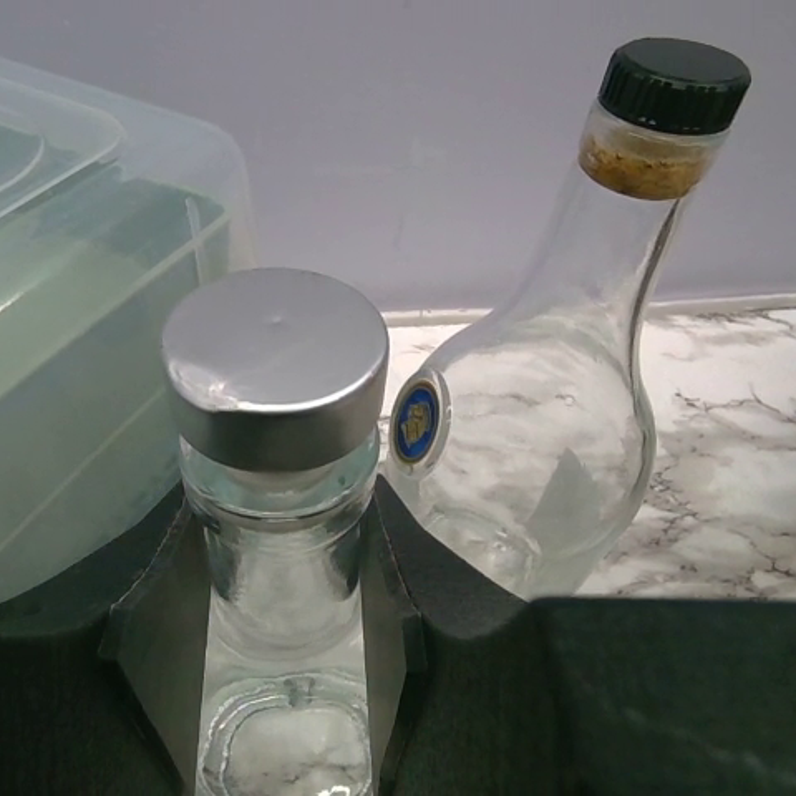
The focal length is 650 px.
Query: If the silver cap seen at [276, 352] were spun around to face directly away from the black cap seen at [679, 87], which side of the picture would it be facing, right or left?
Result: left
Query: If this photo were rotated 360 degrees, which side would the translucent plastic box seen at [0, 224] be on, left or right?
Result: left
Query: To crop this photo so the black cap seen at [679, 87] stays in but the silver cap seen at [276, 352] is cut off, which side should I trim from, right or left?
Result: left
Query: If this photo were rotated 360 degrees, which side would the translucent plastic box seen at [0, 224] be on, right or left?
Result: left
